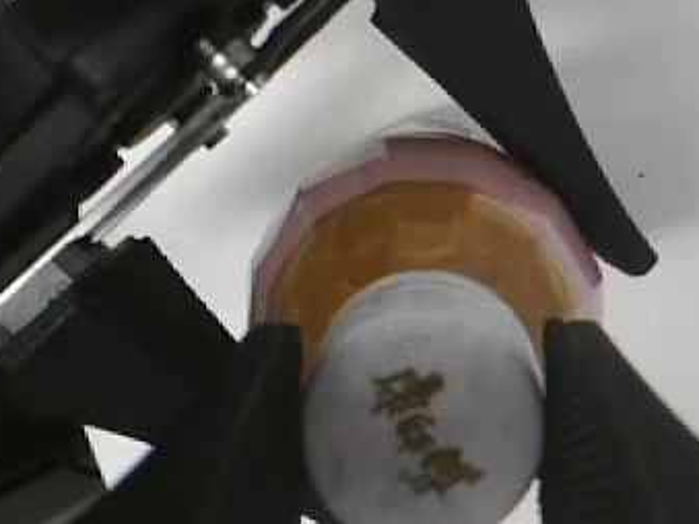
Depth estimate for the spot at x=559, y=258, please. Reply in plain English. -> The spot at x=559, y=258 has a depth from the camera of 16.5 cm.
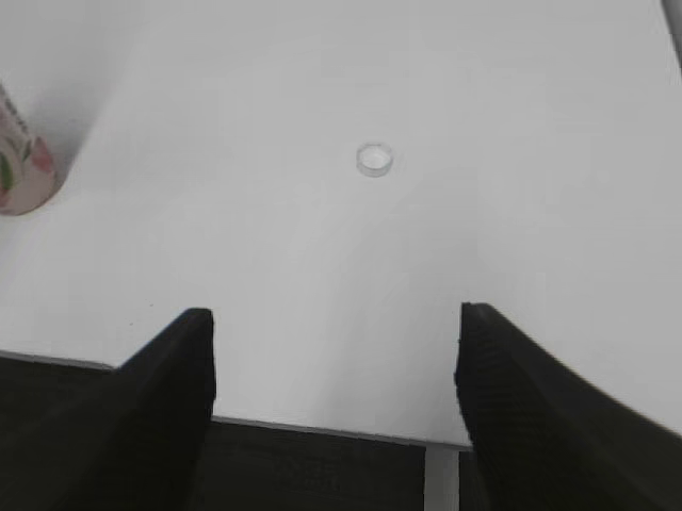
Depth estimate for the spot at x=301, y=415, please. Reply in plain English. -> The spot at x=301, y=415 has a depth from the camera of 33.6 cm.
